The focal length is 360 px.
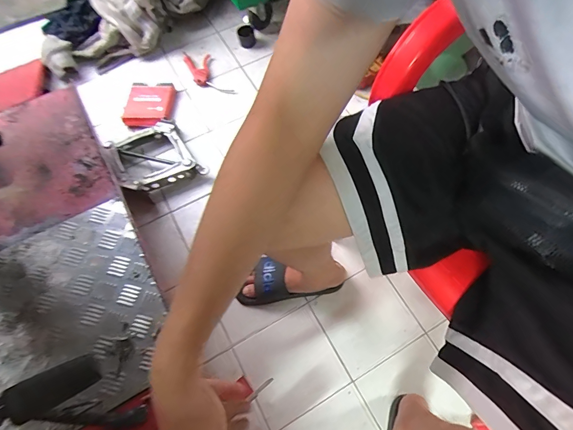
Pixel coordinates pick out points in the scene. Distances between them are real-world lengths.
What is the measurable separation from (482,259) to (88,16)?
1360 mm

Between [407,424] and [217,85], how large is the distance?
1045 mm

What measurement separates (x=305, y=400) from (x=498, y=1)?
777 millimetres

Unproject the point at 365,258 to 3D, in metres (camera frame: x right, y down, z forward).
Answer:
(0.109, 0.060, 0.486)

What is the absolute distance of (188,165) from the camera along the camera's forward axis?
3.263 ft

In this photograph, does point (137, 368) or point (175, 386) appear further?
point (137, 368)

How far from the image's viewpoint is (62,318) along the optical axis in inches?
27.63

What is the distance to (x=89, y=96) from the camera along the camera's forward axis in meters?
1.106

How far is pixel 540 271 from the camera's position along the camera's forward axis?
13.93 inches

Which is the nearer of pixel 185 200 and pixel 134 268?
pixel 134 268

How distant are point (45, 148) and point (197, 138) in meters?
0.375

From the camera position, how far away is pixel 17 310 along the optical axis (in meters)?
0.711

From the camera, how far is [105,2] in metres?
1.226

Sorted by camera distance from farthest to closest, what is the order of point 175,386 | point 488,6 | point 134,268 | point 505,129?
point 134,268 > point 505,129 > point 175,386 > point 488,6

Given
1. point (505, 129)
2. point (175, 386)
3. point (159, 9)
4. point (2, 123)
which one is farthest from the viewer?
point (159, 9)

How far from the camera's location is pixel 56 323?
69.8 cm

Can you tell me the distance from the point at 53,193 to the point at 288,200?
0.700 metres

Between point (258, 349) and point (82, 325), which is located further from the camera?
point (258, 349)

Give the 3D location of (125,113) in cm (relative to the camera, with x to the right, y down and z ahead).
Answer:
(-49.7, -31.6, 117.0)

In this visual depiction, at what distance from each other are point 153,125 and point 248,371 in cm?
72.6

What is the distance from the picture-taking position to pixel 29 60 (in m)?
1.301

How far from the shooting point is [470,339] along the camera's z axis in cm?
41.1

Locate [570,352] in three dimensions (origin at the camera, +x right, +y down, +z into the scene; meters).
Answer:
(0.265, 0.128, 0.312)
